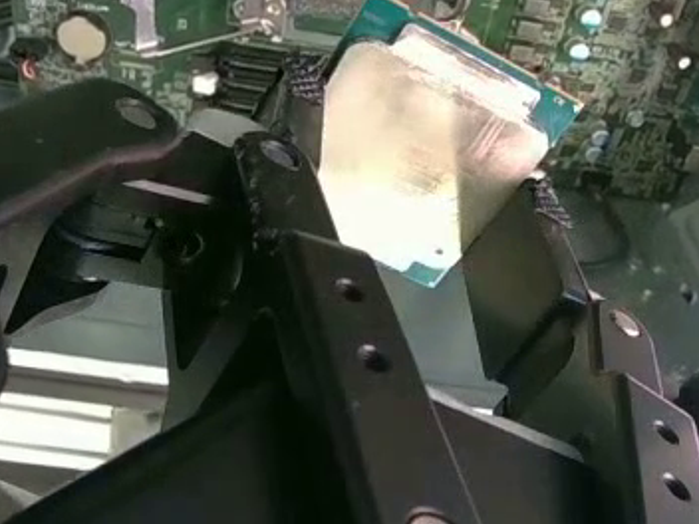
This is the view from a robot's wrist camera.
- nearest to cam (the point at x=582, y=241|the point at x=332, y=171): The point at x=332, y=171
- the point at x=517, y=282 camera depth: 13.7 cm
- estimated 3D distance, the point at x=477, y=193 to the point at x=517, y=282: 2.1 cm
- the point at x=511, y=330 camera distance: 13.4 cm
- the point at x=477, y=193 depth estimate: 14.9 cm
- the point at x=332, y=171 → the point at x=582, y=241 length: 22.1 cm
